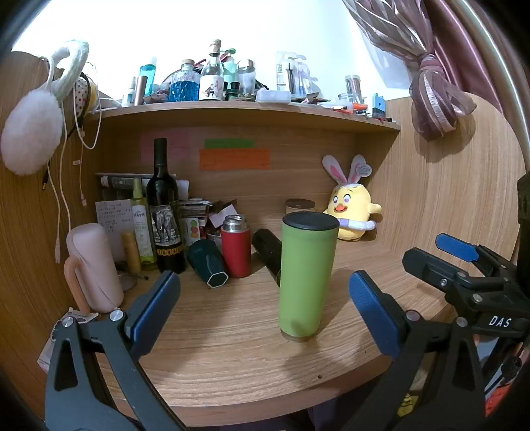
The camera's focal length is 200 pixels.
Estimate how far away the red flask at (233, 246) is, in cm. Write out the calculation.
True size ≈ 5.9 cm
Opposite edges: (222, 247), (250, 245)
Apparent size = √((250 − 222)² + (247 − 245)²) = 28 px
Distance from the camera = focal length × true size / apparent size = 200 × 5.9 / 28 = 42.1 cm
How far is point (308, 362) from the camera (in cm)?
21.3
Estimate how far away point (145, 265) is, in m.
0.412
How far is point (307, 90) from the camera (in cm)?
52.6
